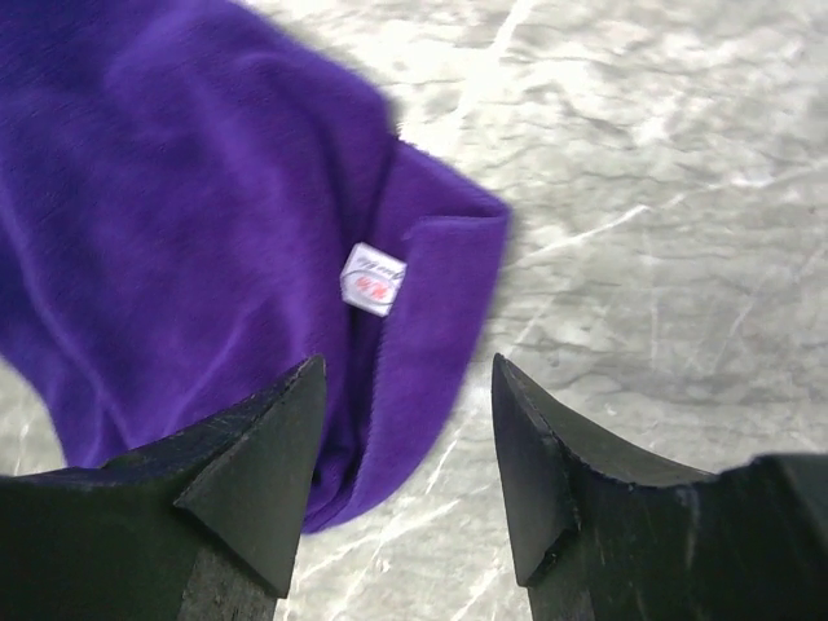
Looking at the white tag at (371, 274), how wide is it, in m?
It measures about 0.024 m.
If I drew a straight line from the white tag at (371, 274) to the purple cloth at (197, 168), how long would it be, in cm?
It's about 8.6 cm.
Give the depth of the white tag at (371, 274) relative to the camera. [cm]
21.7 cm or so.
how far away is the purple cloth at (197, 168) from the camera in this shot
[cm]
About 21.3 cm.
